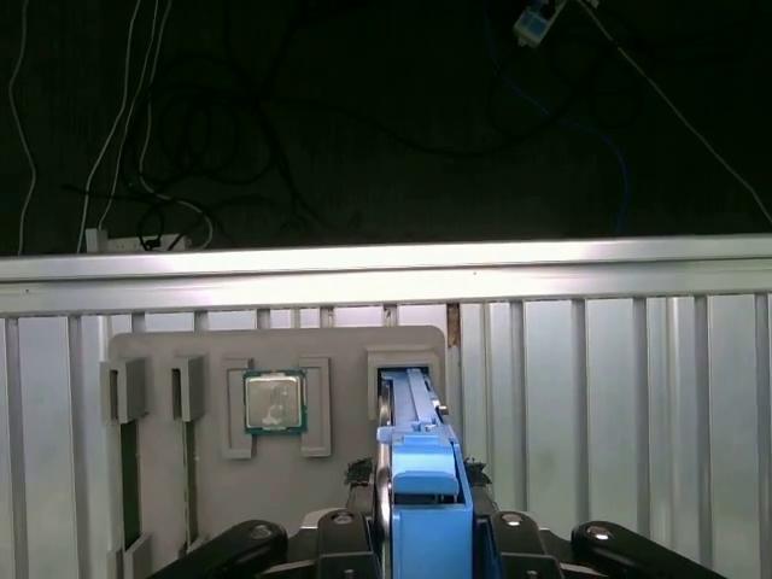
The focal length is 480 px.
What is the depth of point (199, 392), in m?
0.281
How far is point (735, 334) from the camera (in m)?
0.306
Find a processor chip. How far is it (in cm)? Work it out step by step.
Location: (274, 401)
Endpoints: (275, 370), (275, 431)
Apparent size = 431 − 370 = 61 px
Real size ≈ 3.6 cm
Depth = focal length × real size / apparent size = 480 × 3.6 / 61 = 28.3 cm
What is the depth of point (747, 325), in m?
0.306
